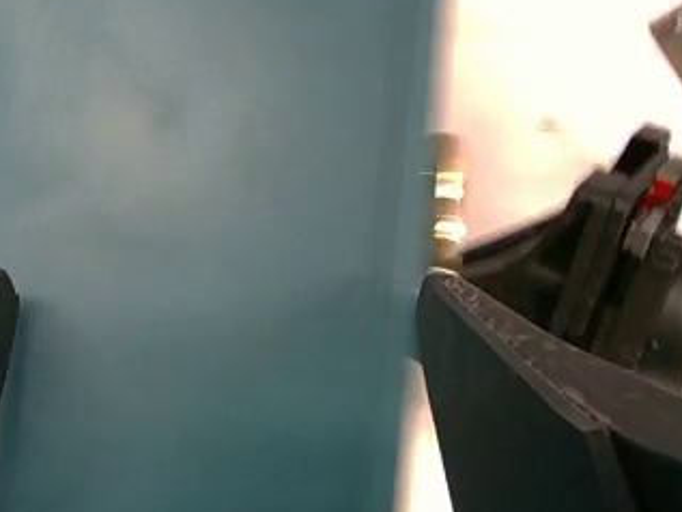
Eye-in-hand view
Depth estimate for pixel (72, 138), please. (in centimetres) The range from the camera to pixel (72, 138) is 16.2 cm.
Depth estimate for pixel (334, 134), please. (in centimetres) The range from the camera to pixel (334, 134) is 17.1 cm.
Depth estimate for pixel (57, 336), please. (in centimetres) The range from the camera to pixel (57, 336) is 15.9 cm.
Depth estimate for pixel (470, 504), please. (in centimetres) The range from the camera to pixel (470, 504) is 12.5 cm.
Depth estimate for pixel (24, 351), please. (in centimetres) The range from the camera to pixel (24, 351) is 15.8 cm.
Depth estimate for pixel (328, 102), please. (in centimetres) The range from the camera to pixel (328, 102) is 17.1 cm.
